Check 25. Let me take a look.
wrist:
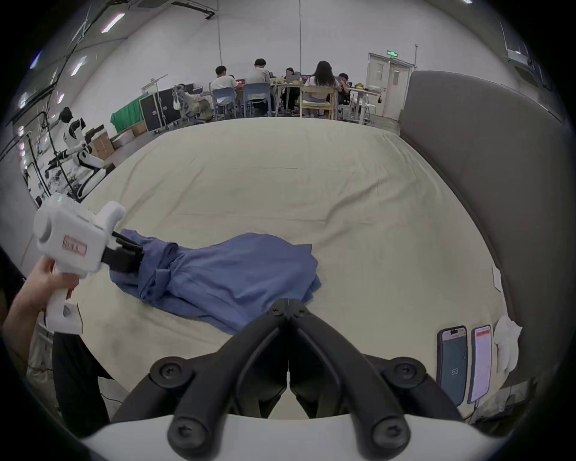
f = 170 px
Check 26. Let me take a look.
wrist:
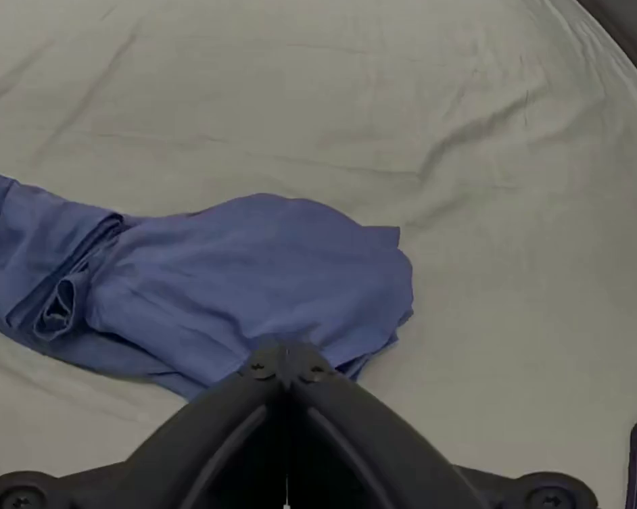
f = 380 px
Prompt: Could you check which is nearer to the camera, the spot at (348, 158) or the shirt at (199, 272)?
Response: shirt at (199, 272)

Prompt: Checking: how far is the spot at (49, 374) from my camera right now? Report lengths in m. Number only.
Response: 0.232

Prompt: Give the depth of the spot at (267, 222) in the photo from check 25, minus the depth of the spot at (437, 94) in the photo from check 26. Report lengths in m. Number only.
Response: -0.086

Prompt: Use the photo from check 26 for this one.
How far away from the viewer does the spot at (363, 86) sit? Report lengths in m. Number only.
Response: 0.437

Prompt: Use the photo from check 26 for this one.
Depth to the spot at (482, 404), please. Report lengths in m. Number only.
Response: 0.258

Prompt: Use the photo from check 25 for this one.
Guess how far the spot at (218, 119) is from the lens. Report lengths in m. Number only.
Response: 3.283

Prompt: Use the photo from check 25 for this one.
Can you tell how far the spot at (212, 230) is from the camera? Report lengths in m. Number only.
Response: 0.342

